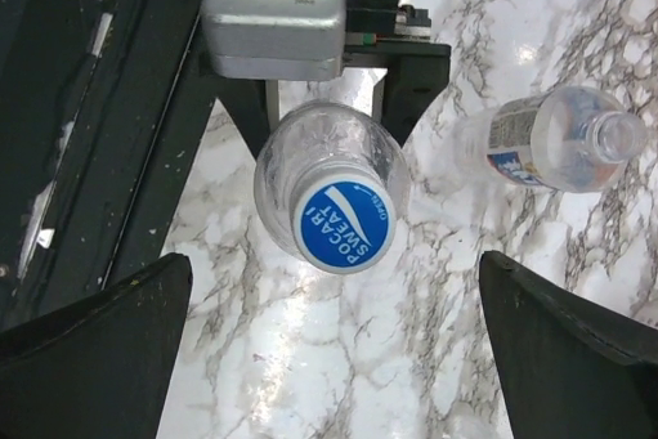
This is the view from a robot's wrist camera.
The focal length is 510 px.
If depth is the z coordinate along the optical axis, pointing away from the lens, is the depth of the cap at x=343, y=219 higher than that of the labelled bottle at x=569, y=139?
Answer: No.
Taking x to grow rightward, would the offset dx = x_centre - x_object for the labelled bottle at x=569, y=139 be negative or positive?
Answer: Negative.
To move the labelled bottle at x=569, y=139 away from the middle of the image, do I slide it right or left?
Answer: Right.
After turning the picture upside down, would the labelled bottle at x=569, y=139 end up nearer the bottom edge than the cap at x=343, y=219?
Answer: Yes.
